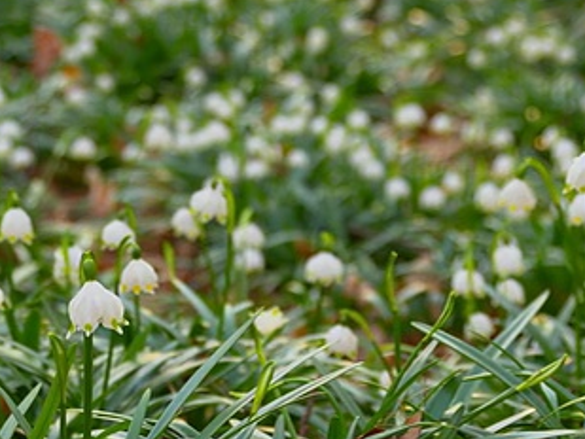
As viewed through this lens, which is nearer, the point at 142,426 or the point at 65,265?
the point at 142,426

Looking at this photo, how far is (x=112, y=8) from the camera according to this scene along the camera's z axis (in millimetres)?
7974

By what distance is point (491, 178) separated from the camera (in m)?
5.89

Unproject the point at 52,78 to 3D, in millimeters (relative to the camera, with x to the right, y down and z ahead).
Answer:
(-1459, -856, 7310)

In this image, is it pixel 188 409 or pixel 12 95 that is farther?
pixel 12 95

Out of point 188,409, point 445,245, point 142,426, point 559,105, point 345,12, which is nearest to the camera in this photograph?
point 142,426

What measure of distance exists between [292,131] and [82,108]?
1386 mm

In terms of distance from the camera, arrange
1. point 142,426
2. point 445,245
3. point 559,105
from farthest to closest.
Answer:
1. point 559,105
2. point 445,245
3. point 142,426

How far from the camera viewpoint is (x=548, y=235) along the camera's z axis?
498 cm

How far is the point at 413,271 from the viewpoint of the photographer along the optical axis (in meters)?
5.12

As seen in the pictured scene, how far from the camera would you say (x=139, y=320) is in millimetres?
3245

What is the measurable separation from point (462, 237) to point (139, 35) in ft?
10.6

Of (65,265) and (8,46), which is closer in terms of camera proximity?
(65,265)

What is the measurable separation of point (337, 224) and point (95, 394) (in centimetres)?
247

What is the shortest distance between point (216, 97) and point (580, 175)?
3723mm

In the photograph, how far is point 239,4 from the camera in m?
8.45

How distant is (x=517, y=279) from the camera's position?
4.69 meters

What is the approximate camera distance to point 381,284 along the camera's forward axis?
4906 mm

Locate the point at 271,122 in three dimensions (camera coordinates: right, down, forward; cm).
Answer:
(-12, -54, 669)

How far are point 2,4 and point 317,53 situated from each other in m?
2.25

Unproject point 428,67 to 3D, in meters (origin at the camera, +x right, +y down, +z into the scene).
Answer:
(0.85, -0.96, 7.66)

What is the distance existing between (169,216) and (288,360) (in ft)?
8.41

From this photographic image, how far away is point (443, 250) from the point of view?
511 cm
